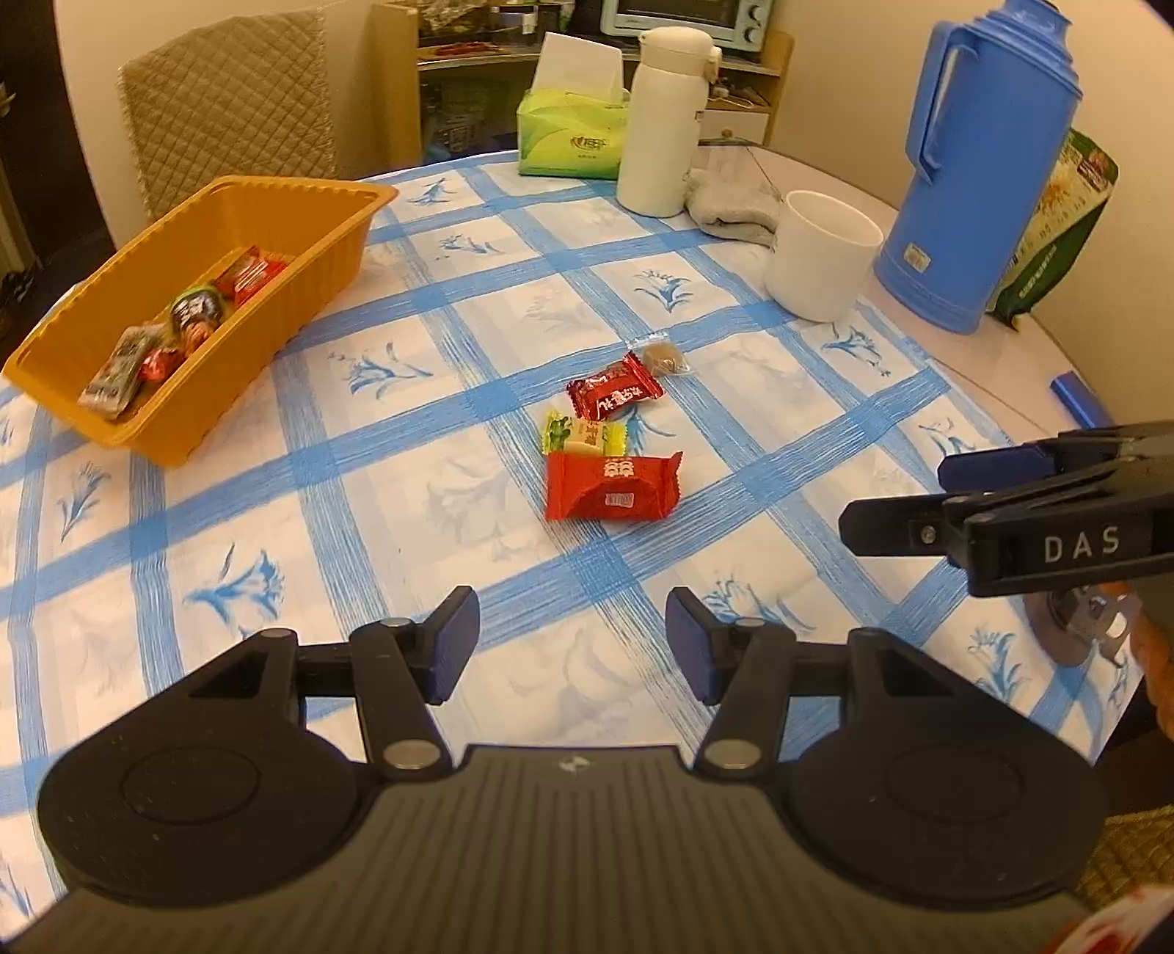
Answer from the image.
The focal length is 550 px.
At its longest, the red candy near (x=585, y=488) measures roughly 63mm.
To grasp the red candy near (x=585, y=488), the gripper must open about 30mm.
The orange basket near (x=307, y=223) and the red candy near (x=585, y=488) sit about 329mm from each other.
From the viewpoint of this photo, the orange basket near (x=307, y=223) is 379mm away.
